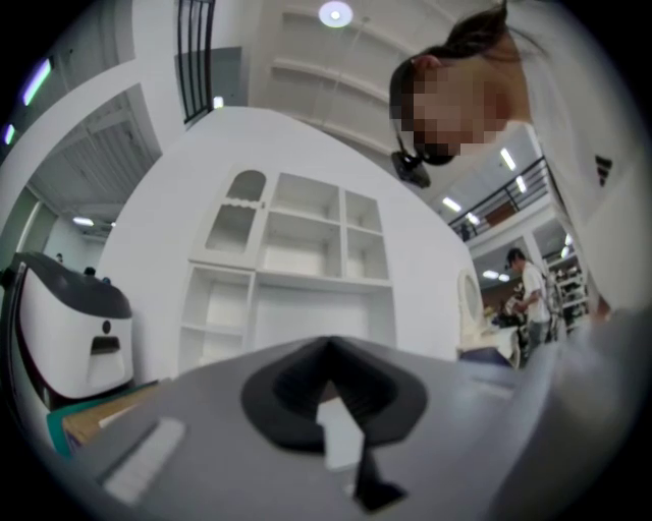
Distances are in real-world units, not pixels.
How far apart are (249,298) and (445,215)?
28.253ft

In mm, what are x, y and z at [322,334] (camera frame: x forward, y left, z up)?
(808, 31, -411)

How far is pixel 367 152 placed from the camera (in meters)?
4.679

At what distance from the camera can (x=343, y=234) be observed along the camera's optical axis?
804 millimetres

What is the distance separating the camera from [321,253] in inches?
38.91

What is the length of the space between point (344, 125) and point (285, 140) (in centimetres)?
409.0

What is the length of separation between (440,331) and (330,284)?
1163 millimetres

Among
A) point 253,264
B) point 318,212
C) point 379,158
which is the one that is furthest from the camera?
point 379,158

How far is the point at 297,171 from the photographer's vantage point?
1.196m

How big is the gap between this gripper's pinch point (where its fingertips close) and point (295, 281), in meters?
0.632

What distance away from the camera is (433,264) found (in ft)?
4.542

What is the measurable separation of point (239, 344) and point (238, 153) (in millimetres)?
1472

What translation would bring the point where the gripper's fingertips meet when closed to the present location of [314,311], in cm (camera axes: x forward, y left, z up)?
(73.8, 8.6, -23.9)

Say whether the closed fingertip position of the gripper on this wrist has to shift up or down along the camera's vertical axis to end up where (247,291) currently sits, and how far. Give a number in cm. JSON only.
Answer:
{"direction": "down", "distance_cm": 11.1}

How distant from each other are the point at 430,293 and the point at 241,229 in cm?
153.9

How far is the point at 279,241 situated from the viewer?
0.918 meters

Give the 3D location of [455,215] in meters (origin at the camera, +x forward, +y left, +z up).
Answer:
(6.077, -6.256, 2.246)

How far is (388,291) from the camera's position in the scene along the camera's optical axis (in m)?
0.808

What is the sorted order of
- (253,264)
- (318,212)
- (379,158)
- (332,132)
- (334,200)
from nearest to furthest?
(253,264) < (334,200) < (318,212) < (332,132) < (379,158)

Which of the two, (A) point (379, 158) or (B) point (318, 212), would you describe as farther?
(A) point (379, 158)

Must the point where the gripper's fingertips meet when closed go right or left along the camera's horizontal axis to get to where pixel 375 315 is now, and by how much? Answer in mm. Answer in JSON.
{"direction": "right", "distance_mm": 280}

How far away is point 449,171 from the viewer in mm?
4221

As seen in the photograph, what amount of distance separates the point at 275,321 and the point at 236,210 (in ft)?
1.973

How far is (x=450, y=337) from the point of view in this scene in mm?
1141

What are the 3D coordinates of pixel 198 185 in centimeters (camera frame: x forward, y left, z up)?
(83.8, 92.9, 54.0)

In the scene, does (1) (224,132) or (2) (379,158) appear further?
(2) (379,158)

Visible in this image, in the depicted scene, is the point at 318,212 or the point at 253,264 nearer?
the point at 253,264
